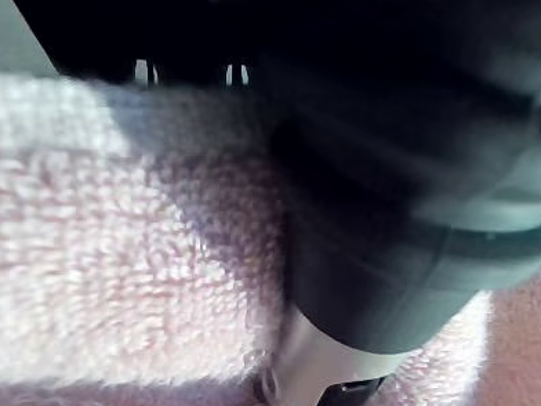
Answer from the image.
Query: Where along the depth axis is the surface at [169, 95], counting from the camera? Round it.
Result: The surface at [169, 95] sits about 0.09 m away.
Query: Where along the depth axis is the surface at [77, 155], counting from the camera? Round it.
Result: The surface at [77, 155] sits about 0.09 m away.
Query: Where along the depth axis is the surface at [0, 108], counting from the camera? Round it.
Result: The surface at [0, 108] sits about 0.09 m away.
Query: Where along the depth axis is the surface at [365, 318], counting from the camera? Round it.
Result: The surface at [365, 318] sits about 0.08 m away.
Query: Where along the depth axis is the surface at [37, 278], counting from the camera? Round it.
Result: The surface at [37, 278] sits about 0.08 m away.
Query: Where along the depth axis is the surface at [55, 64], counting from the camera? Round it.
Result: The surface at [55, 64] sits about 0.11 m away.
